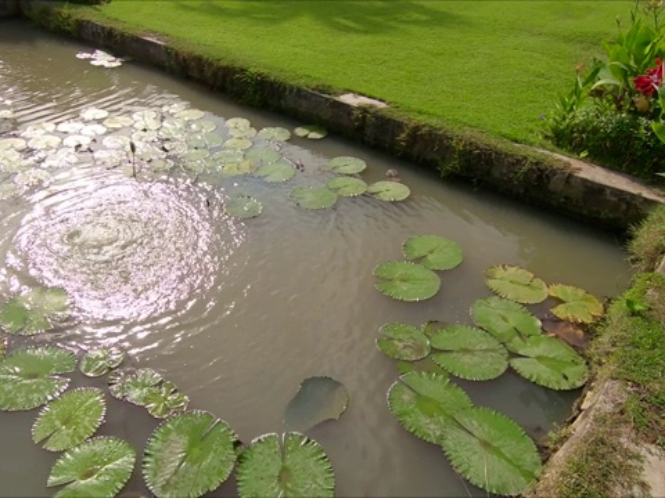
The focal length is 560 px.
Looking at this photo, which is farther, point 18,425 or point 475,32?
point 475,32

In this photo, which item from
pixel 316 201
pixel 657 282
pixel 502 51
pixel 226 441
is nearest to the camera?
pixel 226 441

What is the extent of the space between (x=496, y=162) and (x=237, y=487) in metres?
2.77

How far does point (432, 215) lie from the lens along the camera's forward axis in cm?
370

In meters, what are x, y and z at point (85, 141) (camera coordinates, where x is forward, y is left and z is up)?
(4.27, 1.95, 0.85)

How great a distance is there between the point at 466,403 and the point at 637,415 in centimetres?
62

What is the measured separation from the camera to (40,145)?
4.16 meters

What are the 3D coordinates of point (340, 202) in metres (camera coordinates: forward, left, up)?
(3.74, -0.05, 0.31)

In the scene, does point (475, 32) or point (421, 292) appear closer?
point (421, 292)

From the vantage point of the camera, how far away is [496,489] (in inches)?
81.3

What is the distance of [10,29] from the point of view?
6905mm

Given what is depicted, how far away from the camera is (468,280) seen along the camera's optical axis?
3149 millimetres

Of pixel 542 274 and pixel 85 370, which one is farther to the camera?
pixel 542 274

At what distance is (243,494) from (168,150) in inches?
115

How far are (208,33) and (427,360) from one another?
478 cm

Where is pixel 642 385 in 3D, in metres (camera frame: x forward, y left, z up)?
(2.26, -1.20, -0.53)

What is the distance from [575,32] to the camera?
19.8 feet

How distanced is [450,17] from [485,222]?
156 inches

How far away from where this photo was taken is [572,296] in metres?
2.99

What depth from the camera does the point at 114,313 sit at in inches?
108

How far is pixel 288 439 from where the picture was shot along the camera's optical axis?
2181mm

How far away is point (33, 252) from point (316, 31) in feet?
14.0

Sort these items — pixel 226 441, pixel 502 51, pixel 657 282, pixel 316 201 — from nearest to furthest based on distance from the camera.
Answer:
1. pixel 226 441
2. pixel 657 282
3. pixel 316 201
4. pixel 502 51
